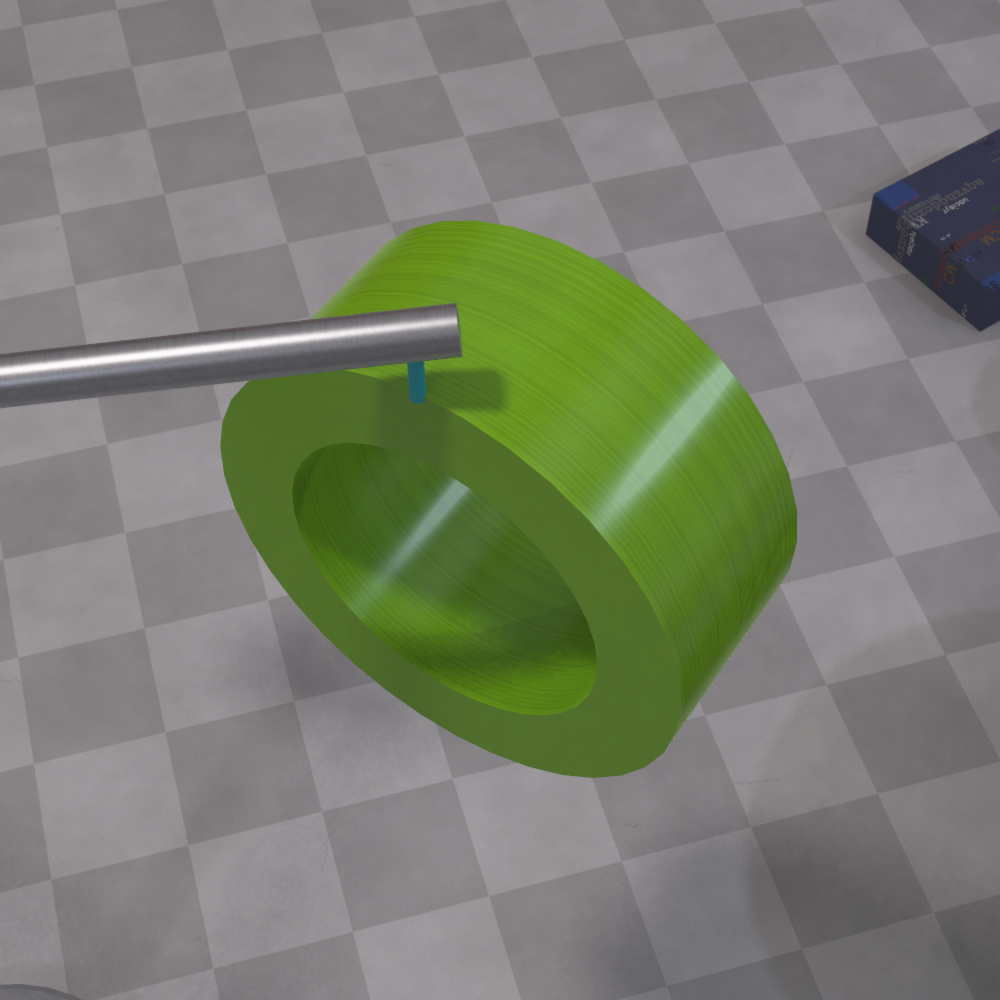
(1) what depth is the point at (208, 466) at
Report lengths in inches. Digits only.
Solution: 32.1
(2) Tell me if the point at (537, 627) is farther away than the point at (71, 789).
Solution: No
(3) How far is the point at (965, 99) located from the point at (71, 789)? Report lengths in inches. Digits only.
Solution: 22.5
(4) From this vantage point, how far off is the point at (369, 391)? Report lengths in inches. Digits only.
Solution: 13.8
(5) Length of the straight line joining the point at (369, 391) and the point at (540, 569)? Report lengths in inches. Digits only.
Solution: 3.9
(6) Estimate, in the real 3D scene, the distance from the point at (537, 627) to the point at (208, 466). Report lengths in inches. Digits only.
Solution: 16.4
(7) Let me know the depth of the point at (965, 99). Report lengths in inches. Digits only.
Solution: 38.0
